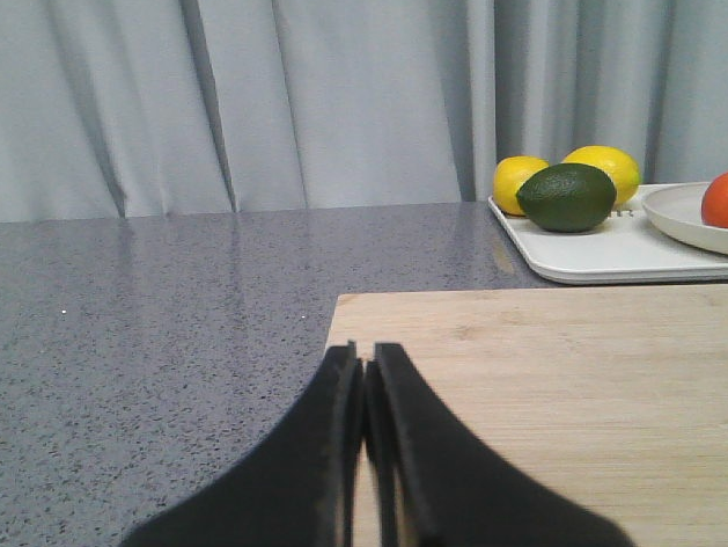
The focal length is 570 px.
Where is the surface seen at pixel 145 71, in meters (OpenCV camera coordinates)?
(-0.245, -0.226, 0.631)

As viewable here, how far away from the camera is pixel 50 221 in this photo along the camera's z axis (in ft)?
2.336

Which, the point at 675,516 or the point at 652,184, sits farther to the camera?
the point at 652,184

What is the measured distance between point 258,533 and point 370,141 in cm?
63.5

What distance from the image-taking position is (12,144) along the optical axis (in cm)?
66.7

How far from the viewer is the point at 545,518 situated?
62 mm

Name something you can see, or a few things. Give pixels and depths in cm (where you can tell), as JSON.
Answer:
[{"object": "plate", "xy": [682, 217]}, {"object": "tray", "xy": [595, 259], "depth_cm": 47.1}]

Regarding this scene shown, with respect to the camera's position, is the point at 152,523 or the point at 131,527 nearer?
the point at 152,523

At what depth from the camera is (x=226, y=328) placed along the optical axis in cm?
39.3

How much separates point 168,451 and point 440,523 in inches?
9.40

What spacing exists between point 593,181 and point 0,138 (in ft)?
2.148

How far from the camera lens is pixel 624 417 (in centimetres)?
24.9

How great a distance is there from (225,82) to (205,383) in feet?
1.378

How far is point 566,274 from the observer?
421mm

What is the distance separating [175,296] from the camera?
1.496 ft

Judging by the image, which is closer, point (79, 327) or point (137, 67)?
point (79, 327)

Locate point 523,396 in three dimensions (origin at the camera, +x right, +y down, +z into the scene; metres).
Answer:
(0.074, 0.057, 0.267)

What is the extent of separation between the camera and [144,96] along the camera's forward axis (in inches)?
25.31
